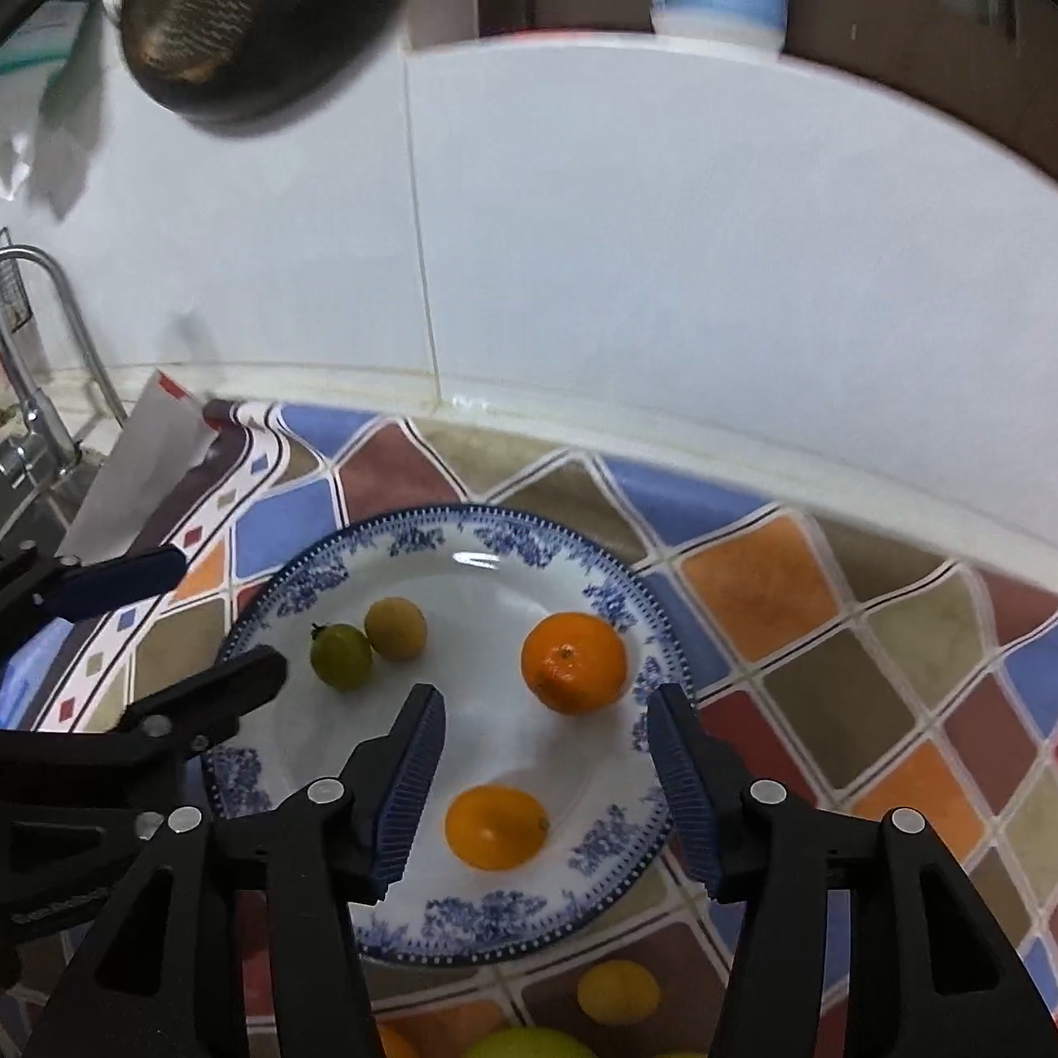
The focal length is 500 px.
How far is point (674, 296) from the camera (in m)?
0.197
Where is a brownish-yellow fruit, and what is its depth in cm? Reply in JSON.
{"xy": [395, 627], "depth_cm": 20.8}
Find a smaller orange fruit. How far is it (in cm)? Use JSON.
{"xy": [496, 825], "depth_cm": 14.8}
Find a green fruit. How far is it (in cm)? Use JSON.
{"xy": [340, 655], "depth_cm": 19.8}
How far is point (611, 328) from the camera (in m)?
0.220
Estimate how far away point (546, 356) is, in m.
0.243
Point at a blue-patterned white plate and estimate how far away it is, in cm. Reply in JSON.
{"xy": [474, 536], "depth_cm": 25.8}
